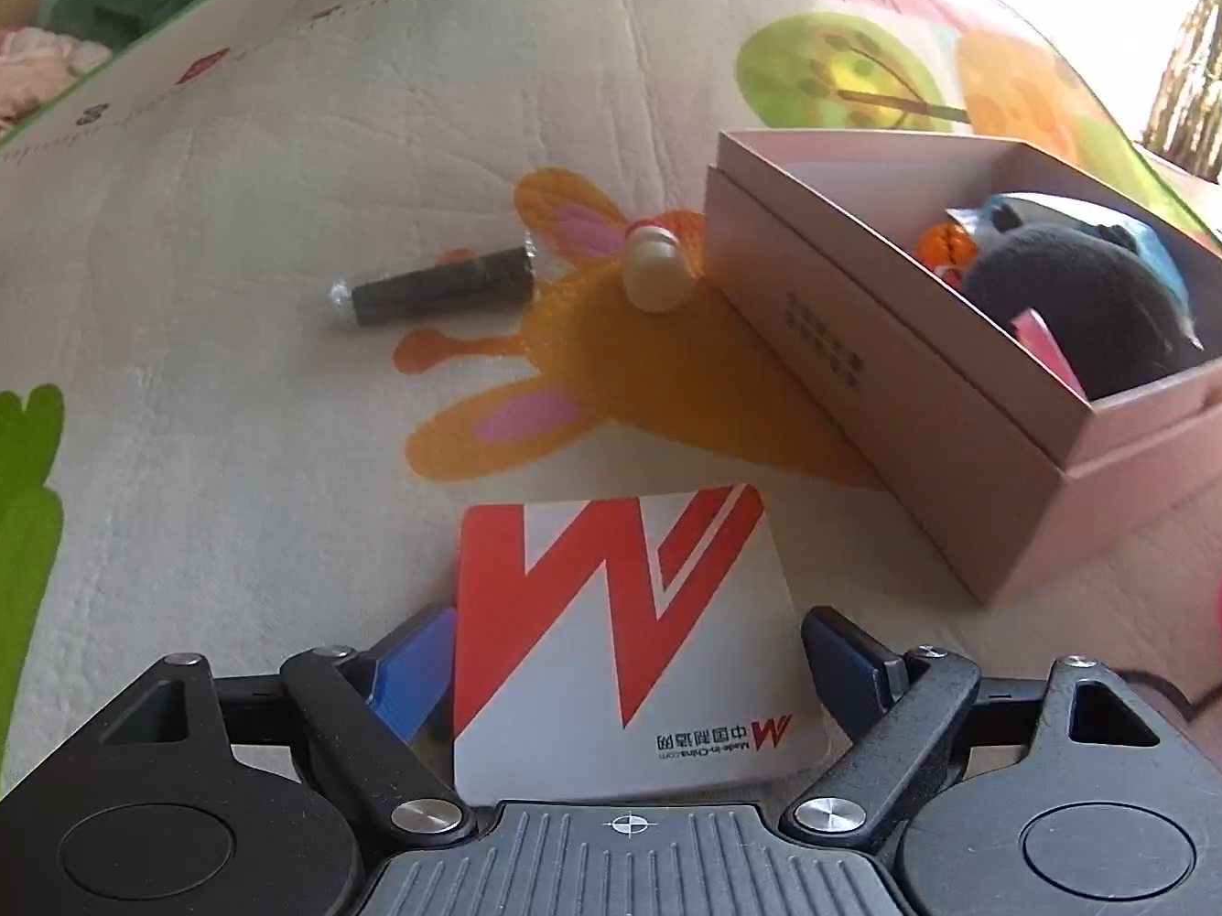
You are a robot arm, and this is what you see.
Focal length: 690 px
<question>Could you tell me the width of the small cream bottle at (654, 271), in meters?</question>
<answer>Roughly 0.030 m</answer>
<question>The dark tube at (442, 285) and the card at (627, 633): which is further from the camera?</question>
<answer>The dark tube</answer>
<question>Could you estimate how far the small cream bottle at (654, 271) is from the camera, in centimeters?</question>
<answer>Roughly 26.8 cm</answer>
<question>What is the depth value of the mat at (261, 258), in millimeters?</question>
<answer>Roughly 271 mm</answer>
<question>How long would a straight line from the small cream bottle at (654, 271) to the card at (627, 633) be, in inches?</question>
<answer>Roughly 6.8 in</answer>
